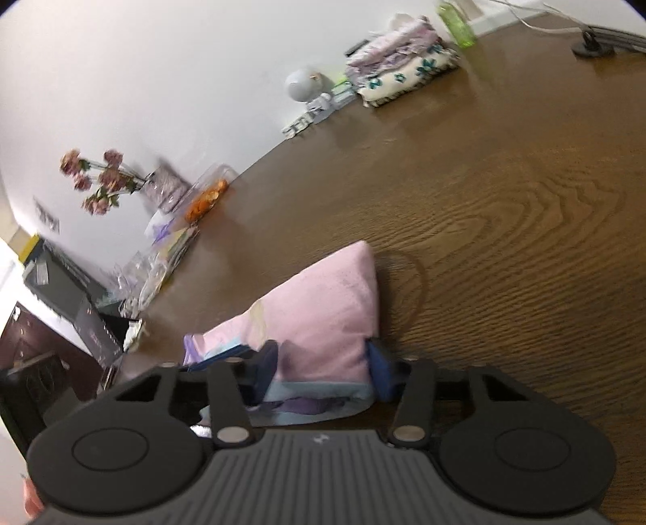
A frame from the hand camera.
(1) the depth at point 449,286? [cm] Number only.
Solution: 15.8
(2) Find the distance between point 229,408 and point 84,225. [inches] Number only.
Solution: 90.0
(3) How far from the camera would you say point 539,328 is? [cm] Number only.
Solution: 10.8
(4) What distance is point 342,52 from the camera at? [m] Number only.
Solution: 0.526
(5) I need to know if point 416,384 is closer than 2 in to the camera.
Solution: Nope.
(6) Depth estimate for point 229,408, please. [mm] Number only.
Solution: 67
